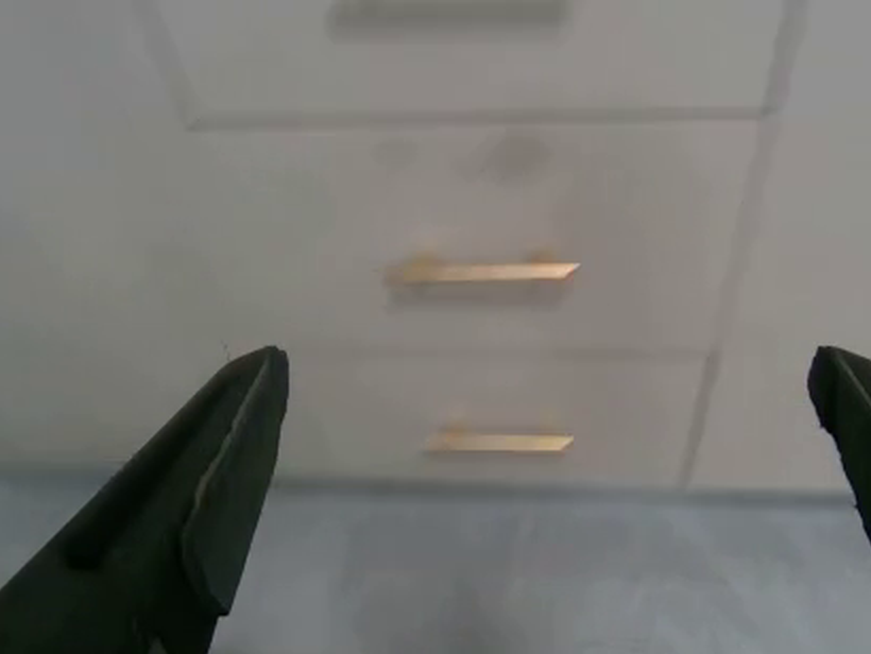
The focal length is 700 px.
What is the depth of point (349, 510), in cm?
84.1
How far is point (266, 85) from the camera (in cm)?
46.4
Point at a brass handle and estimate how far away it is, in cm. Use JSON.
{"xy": [423, 268], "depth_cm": 57.8}
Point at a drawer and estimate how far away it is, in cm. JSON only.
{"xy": [362, 60], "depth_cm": 44.8}
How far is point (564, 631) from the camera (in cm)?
71.7
